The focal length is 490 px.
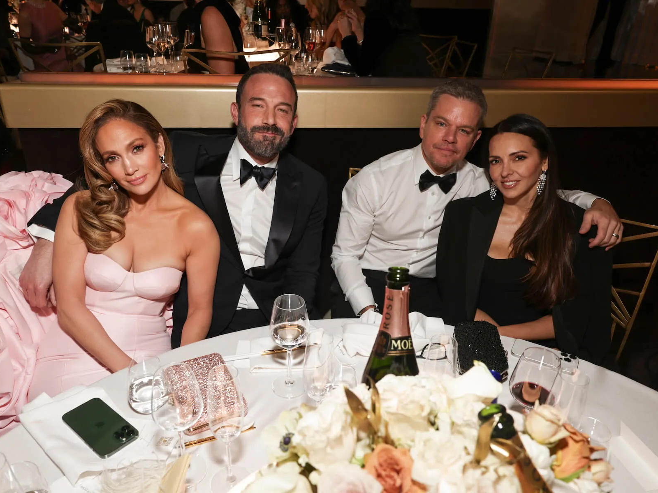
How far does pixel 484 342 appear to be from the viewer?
4.54 feet

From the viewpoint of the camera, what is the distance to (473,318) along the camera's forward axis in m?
2.18

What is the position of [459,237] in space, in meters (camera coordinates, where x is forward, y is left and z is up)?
(2.23, -0.59, 0.04)

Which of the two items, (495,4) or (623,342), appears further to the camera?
(495,4)

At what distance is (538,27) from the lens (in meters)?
7.41

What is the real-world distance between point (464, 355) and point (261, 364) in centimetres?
57

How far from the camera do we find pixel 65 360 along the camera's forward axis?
73.1 inches

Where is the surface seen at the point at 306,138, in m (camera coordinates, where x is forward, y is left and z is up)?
(2.89, 0.13, 0.64)

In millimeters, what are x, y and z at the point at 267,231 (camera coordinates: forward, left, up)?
(2344, 296, 74)

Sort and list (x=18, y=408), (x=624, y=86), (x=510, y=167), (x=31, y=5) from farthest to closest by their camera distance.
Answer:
1. (x=31, y=5)
2. (x=624, y=86)
3. (x=510, y=167)
4. (x=18, y=408)

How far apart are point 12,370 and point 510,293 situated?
203 centimetres

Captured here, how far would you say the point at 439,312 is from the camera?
2.43 m

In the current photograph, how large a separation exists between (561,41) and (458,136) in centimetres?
658

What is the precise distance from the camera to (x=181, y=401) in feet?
3.46

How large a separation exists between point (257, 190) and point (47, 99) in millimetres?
1230

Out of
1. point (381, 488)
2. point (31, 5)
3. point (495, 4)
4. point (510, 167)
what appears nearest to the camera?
point (381, 488)

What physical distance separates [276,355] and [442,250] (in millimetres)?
1158

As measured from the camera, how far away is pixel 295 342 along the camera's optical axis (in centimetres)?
136

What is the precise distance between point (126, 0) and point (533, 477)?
7163 millimetres

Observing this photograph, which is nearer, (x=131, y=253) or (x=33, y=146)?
(x=131, y=253)

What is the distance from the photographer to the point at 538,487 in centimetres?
66

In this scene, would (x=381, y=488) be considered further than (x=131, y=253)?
No

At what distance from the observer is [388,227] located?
8.13 ft
